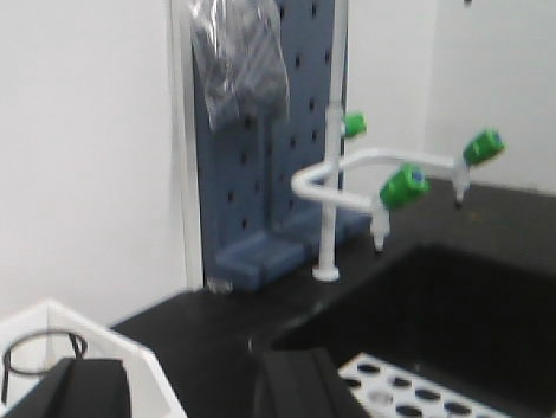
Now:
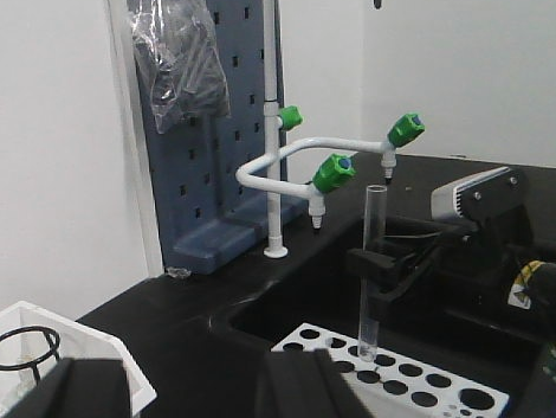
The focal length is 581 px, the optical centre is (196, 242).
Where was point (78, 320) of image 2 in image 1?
[111, 328]
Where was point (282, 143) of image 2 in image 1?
[342, 153]
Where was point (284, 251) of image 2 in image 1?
[335, 274]
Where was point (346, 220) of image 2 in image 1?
[406, 246]
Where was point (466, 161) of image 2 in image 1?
[539, 190]
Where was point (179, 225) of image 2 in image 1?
[223, 234]
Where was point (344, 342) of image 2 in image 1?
[409, 383]
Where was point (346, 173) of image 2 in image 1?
[417, 188]
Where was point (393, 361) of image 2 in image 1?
[468, 412]
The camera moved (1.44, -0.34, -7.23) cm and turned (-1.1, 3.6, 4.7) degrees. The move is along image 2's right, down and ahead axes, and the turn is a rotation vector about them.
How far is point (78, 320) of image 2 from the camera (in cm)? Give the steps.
Same point in image 1: (111, 328)
Lens distortion: small
With the camera's turn undone = (111, 328) rotated by (1.1, -3.6, -4.7) degrees = (81, 326)
Shift in y = 326 − 320 = 6 px, too small to triangulate
Estimated depth ≈ 93.3 cm
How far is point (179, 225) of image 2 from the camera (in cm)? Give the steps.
Same point in image 1: (223, 234)
Lens distortion: small
With the camera's turn undone = (223, 234) rotated by (1.1, -3.6, -4.7) degrees = (185, 222)
Shift in x = 185 − 179 = 6 px, too small to triangulate
Estimated depth ≈ 104.7 cm
